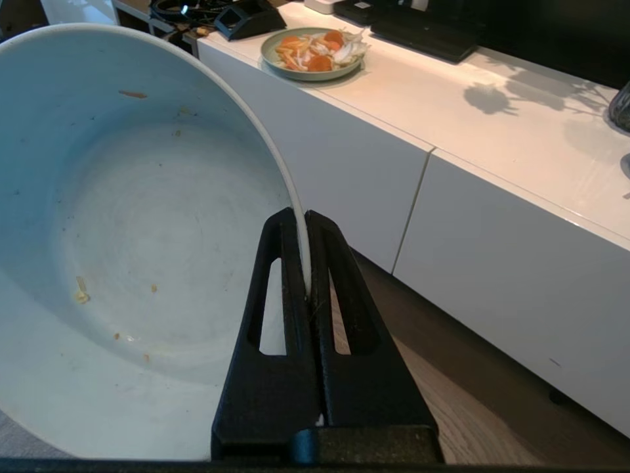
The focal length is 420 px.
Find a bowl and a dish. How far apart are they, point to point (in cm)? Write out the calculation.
Bowl: pixel (269, 54), depth ≈ 80.5 cm
Dish: pixel (310, 53), depth ≈ 77.8 cm
Difference in the image plane ≈ 7.5 cm
Depth difference = 80.5 − 77.8 = 2.7 cm
Distance = √(difference in the image plane² + depth difference²) = √(7.5² + 2.7²) = 8.0 cm
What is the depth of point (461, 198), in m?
0.619
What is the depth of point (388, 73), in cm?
77.8
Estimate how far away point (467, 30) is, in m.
0.830
